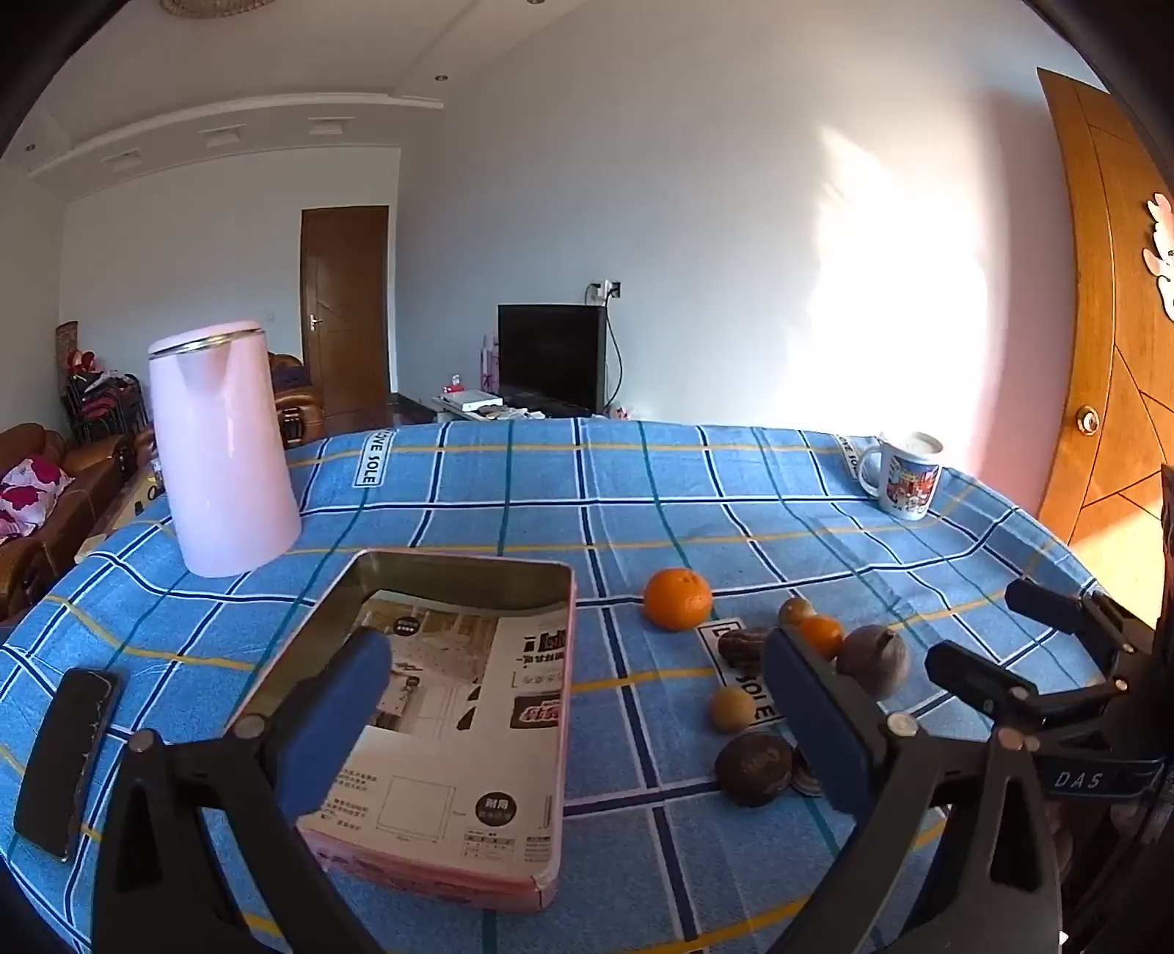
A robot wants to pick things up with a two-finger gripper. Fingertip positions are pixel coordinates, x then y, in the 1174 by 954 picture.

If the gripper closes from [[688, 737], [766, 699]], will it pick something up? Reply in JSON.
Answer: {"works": true}

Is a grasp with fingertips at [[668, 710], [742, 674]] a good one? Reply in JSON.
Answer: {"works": false, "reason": "slips"}

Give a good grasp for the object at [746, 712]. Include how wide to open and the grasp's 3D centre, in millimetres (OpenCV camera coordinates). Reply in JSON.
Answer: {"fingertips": [[682, 733], [767, 697]], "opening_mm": 59, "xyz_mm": [84, 116, 215]}

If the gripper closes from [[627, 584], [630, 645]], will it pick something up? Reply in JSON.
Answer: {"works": false, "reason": "slips"}

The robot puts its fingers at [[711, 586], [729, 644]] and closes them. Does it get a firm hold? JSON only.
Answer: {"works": false, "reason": "slips"}

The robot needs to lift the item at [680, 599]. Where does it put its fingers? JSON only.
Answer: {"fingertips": [[613, 611], [720, 592]]}

